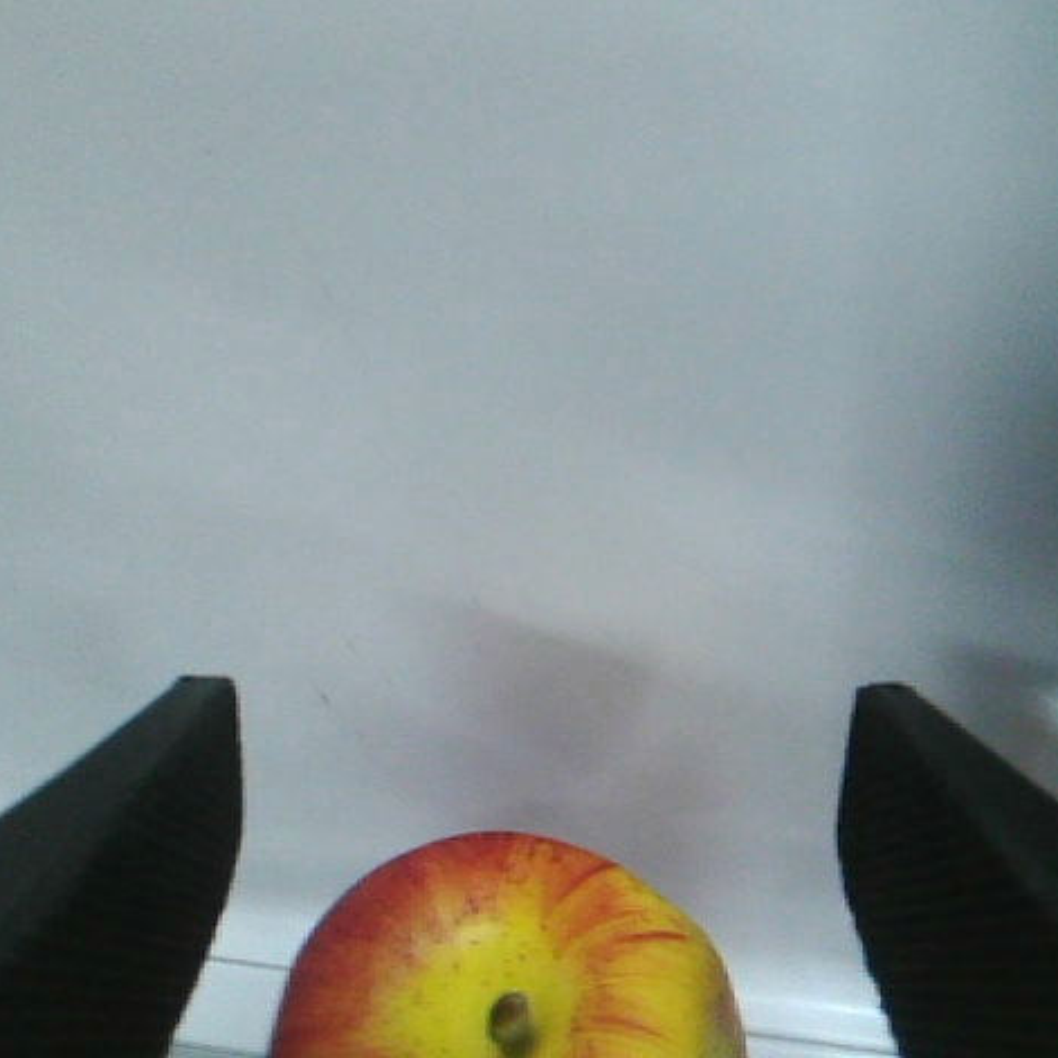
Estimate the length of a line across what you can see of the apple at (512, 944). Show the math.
Physical size ≈ 6.4 cm
Endpoints: (306, 944), (710, 944)
Size in pixels = 710 - 306 = 404 px
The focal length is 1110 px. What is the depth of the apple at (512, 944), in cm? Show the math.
Depth = focal length * physical size / size in pixels = 1110 * 6.4 / 404 = 17.6 cm
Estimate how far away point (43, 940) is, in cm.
7.4
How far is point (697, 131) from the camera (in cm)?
16.9
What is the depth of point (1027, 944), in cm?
8.1
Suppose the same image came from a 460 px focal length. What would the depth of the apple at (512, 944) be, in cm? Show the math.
Depth = focal length * physical size / size in pixels = 460 * 6.4 / 404 = 7.3 cm
